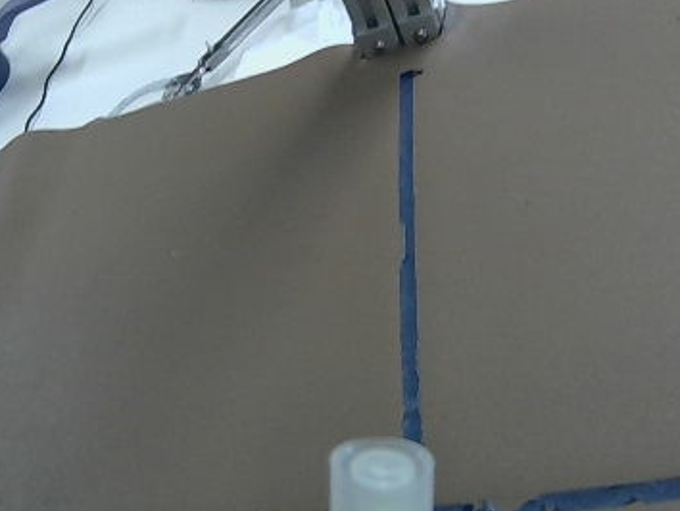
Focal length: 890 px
At what distance from the camera does the surface at (148, 200) appear? Round it.

67 cm

For this image, determine the depth of the surface at (143, 504). Round it.

49 cm

Estimate the camera's range to the surface at (273, 160). Round it.

64 cm

Of the surface at (396, 162) and the surface at (631, 252), which has the smaller depth?

The surface at (631, 252)

